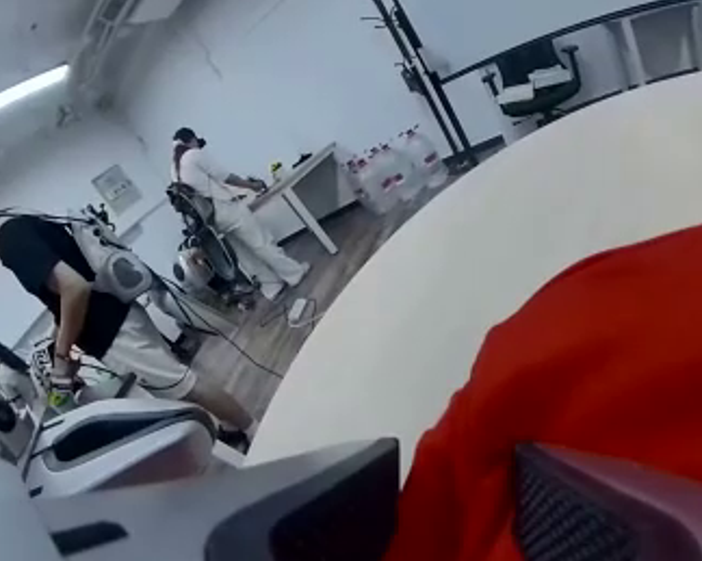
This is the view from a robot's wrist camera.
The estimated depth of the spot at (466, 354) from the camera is 21 cm.
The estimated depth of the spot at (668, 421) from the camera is 8 cm.
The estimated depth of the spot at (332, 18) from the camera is 250 cm.
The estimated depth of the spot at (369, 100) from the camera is 285 cm.
